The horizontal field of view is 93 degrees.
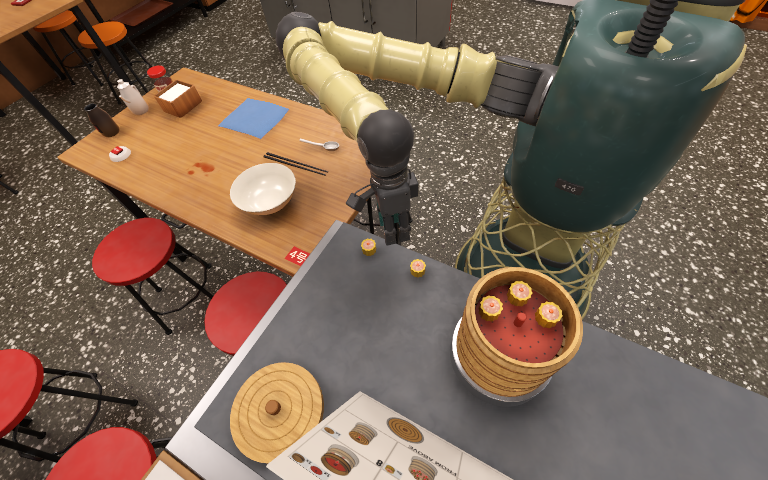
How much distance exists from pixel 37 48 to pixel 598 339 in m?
4.05

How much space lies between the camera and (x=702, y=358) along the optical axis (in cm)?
148.2

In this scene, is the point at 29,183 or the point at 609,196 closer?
the point at 609,196

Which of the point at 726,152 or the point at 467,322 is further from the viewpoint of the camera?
the point at 726,152

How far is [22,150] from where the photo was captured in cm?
251.3

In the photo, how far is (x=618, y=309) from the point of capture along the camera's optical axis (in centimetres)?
161.9

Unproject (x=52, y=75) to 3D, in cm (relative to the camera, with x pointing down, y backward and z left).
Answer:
(-135.6, -300.3, 273.3)

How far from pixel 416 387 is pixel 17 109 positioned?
3785mm

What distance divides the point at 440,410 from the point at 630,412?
341mm

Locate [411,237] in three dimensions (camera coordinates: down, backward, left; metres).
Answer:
(-0.013, -1.905, -0.144)

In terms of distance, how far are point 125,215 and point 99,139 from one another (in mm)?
927

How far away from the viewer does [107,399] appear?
55.08 inches

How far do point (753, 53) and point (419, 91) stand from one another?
7.922ft

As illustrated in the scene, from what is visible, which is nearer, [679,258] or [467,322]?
[467,322]

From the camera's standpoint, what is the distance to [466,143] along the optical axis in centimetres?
227.7

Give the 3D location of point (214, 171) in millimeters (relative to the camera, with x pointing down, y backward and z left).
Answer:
(-227, -1208, 562)

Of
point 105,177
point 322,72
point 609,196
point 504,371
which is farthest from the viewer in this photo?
point 105,177

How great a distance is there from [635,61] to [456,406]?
0.70 m

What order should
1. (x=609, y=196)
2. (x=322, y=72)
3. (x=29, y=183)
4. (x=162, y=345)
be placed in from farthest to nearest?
(x=29, y=183) → (x=162, y=345) → (x=609, y=196) → (x=322, y=72)

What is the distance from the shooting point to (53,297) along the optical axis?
1836mm

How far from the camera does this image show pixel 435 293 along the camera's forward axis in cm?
81.4

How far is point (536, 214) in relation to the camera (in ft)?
3.30

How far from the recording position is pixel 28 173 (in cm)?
237.5
